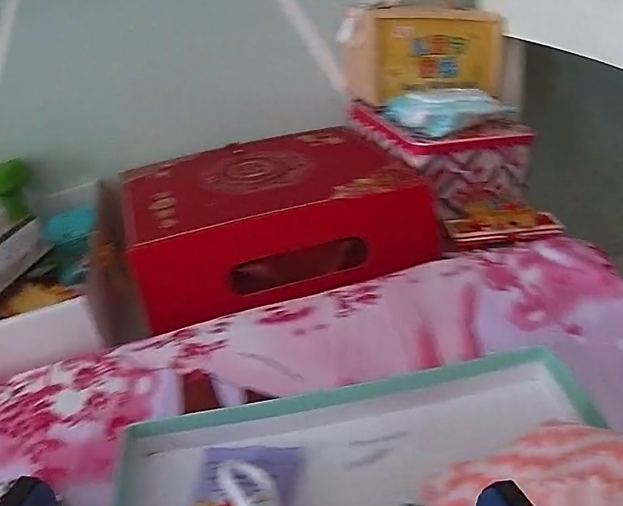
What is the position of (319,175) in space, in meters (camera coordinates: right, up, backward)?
(0.010, 0.091, -0.582)

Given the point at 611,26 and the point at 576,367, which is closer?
the point at 576,367

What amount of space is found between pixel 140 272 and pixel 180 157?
0.882ft

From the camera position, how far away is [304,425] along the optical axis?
1.021ft

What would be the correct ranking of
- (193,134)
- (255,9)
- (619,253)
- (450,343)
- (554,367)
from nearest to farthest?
(554,367) < (450,343) < (255,9) < (193,134) < (619,253)

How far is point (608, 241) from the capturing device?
111.5 centimetres

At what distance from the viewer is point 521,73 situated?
2.267 ft

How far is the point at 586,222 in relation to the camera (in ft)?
3.46

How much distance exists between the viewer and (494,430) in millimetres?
298

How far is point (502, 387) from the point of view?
32.6cm

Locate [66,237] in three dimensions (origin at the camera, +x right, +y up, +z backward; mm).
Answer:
(-301, 27, -572)

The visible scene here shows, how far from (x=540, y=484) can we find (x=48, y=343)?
404 mm

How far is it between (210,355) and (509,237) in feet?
1.29

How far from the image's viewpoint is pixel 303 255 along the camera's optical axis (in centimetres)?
51.8

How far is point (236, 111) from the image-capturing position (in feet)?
2.28

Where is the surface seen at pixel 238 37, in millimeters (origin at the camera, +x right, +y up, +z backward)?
(-93, 302, -650)

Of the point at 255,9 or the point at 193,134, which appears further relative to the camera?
the point at 193,134

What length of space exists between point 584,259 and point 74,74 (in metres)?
0.65

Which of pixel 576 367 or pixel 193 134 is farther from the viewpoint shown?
pixel 193 134

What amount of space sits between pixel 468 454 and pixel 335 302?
18.6 cm

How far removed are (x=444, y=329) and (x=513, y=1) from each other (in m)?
0.50

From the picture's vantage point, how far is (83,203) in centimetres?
65.3

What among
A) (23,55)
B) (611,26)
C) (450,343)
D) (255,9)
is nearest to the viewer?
(450,343)
